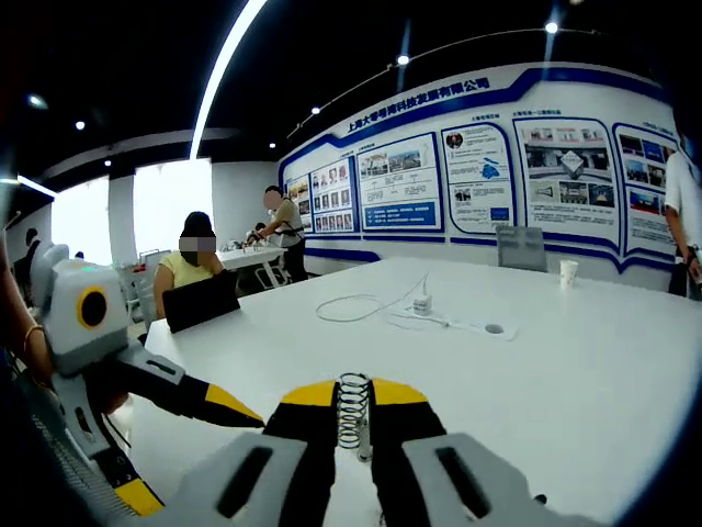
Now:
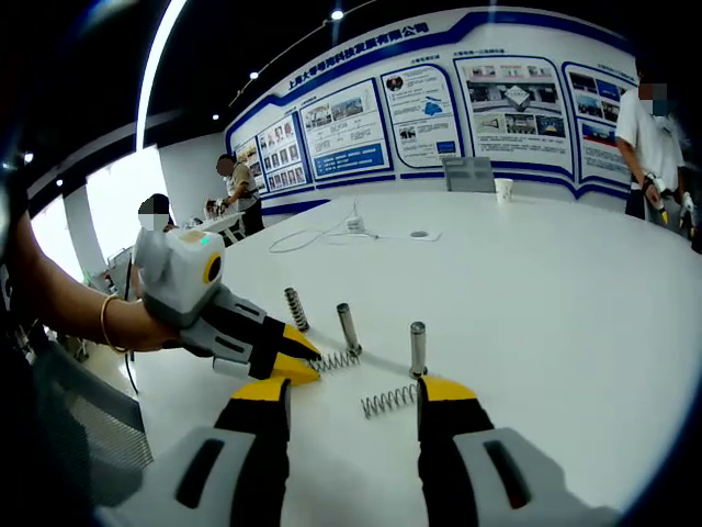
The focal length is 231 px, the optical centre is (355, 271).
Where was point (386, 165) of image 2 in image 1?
[437, 226]
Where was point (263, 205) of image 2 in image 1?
[307, 245]
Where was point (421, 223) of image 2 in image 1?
[493, 313]
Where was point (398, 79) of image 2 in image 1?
[458, 136]
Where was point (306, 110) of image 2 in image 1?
[363, 156]
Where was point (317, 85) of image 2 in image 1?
[376, 131]
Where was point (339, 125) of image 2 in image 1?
[394, 177]
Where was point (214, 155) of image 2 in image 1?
[264, 183]
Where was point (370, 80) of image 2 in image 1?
[430, 134]
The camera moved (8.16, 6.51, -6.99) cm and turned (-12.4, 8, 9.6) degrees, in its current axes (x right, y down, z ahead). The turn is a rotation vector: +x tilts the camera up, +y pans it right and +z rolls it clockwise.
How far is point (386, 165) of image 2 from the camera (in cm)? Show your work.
Same point in image 1: (437, 226)
Lens distortion: too large to triangulate
Depth by eye ≈ 225.9 cm
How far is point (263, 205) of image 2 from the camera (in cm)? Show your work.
Same point in image 1: (307, 245)
Lens distortion: too large to triangulate
Depth by eye ≈ 399.9 cm
